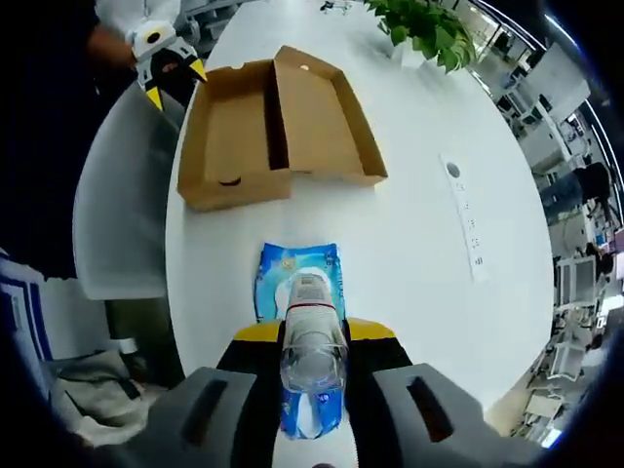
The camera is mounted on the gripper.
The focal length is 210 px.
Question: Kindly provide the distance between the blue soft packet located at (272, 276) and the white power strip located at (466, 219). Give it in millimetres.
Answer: It's about 398 mm.

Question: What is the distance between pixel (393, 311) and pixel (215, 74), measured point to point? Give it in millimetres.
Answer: Somewhere around 563 mm.

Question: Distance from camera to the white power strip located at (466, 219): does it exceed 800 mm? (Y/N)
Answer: N

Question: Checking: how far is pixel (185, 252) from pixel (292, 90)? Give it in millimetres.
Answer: 332 mm or so.

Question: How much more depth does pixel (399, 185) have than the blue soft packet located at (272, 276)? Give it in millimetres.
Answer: Depth difference is 87 mm.

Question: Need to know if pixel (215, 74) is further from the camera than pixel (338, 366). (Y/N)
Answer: Y

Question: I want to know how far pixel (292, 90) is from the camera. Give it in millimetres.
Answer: 298 mm.

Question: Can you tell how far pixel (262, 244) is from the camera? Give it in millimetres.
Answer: About 306 mm.

